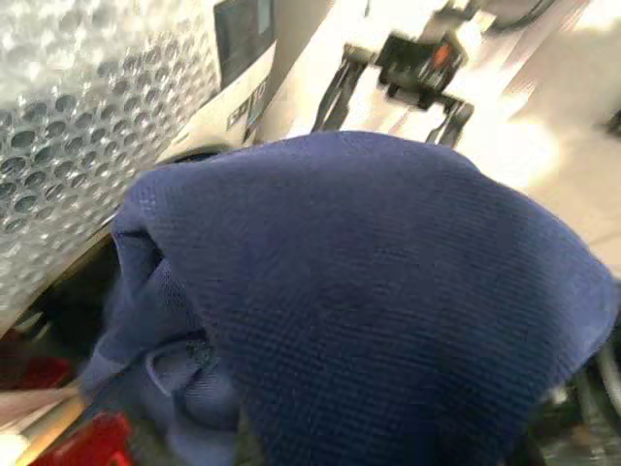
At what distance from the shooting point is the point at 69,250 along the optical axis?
6.61 inches

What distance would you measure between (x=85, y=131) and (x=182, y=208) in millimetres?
92

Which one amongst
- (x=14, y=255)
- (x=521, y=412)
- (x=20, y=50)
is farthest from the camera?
(x=14, y=255)

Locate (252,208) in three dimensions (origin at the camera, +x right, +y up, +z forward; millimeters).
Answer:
(-10, 4, 63)

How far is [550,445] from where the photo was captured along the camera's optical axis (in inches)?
3.11

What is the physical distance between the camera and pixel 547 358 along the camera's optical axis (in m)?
0.060

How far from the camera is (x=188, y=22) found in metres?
0.147

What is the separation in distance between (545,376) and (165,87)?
155mm

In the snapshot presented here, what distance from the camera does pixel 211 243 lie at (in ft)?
0.210

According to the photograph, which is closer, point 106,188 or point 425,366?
point 425,366

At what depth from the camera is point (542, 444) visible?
0.225 feet

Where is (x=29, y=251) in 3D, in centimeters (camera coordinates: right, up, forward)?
(-10.8, -0.8, 14.9)

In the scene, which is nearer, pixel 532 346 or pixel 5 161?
pixel 532 346

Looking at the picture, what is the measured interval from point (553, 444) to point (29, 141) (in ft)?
0.517

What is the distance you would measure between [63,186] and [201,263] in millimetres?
106

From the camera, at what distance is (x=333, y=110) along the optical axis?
0.310 meters

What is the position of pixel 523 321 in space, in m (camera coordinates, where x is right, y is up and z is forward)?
(0.033, -0.014, 0.061)

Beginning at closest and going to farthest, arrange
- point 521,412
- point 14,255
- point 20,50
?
point 521,412
point 20,50
point 14,255

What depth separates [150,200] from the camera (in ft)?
0.214

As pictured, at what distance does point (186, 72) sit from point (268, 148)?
0.299 ft

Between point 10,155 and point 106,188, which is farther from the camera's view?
point 106,188

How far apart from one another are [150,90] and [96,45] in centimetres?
3.2

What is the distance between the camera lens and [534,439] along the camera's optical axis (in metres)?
0.066
